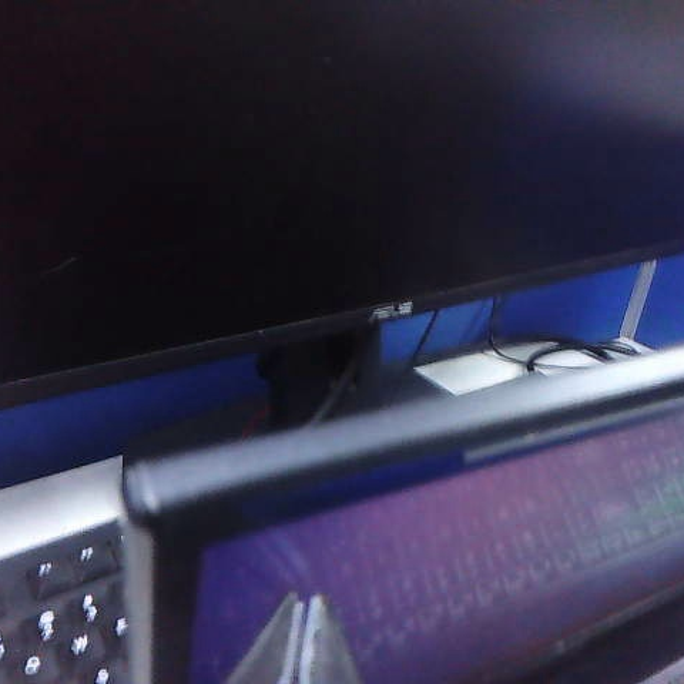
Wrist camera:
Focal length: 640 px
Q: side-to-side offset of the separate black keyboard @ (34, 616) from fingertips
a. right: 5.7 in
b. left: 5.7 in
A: b
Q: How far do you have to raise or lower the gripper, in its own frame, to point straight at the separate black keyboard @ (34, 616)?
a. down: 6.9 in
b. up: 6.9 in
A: a
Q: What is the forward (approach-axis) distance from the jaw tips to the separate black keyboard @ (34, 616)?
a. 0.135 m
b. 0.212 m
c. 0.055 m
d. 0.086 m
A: a
